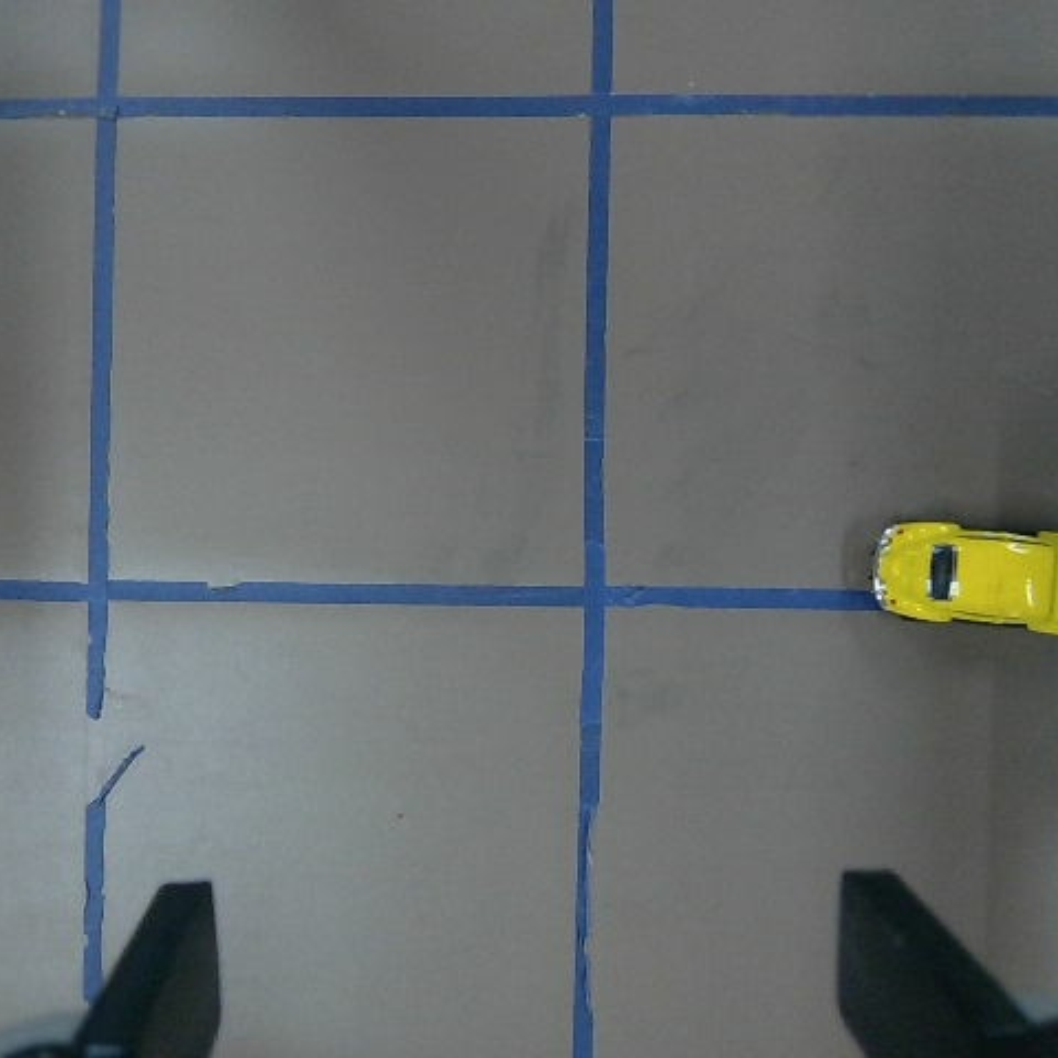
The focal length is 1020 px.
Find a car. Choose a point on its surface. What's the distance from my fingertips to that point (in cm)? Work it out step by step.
Where the fingertips would meet: pixel (523, 905), depth ≈ 16.0 cm
Car: pixel (937, 571), depth ≈ 47.3 cm
Ahead = object depth - fingertip depth = 47.3 - 16.0 = 31.3 cm
Right of the fingertips ≈ 21.4 cm
Down from the fingertips ≈ -3.7 cm
Total distance = √(ahead² + right² + down²) = √(31.3² + 21.4² + (-3.7)²) = 38.1 cm
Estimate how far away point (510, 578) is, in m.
0.503
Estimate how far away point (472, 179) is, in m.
0.501
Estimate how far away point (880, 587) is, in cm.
48.6
